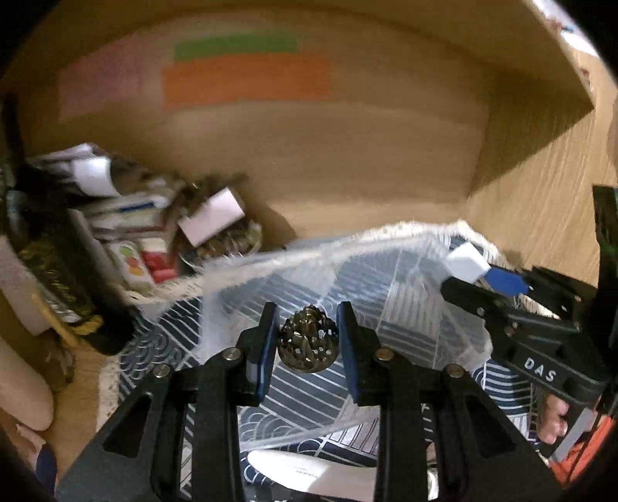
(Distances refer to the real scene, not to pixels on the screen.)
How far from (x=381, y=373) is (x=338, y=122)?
0.299 m

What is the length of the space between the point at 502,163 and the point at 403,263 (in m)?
0.275

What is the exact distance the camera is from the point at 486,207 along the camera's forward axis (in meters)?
0.359

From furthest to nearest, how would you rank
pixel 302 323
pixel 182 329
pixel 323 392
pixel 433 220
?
pixel 433 220, pixel 182 329, pixel 323 392, pixel 302 323

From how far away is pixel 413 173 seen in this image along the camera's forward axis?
0.355m

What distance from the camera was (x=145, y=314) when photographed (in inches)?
8.76

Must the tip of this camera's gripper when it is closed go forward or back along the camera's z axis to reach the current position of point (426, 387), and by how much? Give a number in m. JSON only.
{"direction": "back", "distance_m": 0.070}

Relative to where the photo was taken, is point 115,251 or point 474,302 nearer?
point 474,302

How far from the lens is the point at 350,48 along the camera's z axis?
21.3 centimetres

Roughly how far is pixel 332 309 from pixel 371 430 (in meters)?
0.141

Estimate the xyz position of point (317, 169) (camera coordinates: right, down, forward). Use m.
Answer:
(0.012, -0.113, 0.319)

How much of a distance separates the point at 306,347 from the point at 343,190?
0.942 feet

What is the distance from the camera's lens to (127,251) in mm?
193

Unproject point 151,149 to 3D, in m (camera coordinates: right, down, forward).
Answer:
(-0.202, -0.129, 0.237)

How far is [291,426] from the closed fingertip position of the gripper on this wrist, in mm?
118

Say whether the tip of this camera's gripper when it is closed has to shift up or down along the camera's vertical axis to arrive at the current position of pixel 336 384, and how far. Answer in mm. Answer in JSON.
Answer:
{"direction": "down", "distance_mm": 89}

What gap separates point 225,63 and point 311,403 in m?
0.365

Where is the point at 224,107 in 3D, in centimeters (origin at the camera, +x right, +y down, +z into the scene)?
(-10.2, -17.1, 23.5)

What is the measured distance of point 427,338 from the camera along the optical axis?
231mm

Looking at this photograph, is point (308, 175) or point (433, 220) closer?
point (308, 175)

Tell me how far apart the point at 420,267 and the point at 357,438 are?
0.248 metres

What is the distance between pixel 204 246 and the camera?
258 millimetres

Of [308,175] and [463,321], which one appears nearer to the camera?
[463,321]

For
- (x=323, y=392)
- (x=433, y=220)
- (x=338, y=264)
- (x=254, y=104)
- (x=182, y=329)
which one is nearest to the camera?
(x=323, y=392)

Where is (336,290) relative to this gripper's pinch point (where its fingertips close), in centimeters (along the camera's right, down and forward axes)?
(3.4, 1.5, 15.2)

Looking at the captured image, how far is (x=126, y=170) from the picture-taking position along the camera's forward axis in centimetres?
21.5

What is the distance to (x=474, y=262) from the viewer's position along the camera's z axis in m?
0.144
